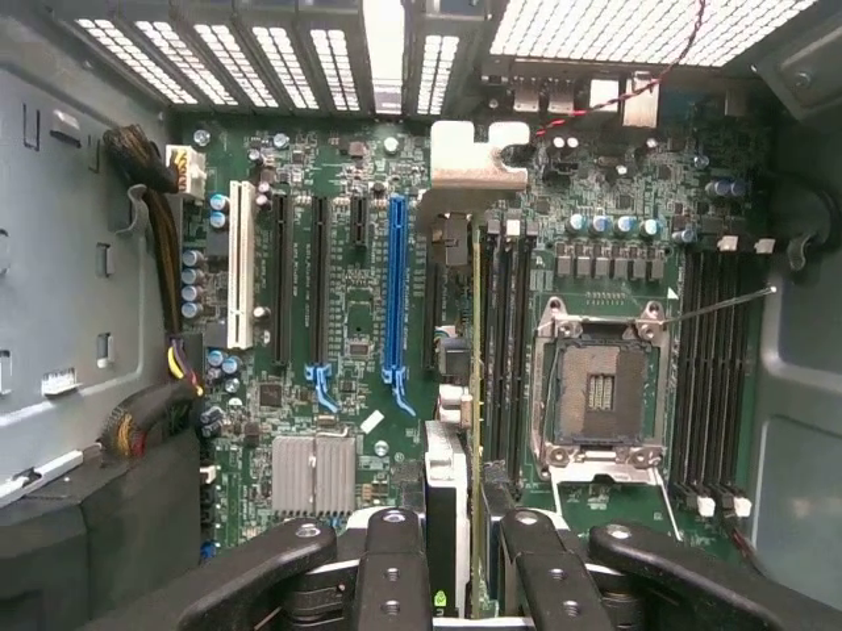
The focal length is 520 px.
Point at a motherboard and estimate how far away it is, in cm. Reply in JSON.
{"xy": [329, 308], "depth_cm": 28.1}
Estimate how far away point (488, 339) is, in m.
0.282
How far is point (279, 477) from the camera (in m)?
0.278
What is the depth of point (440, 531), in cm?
12.7
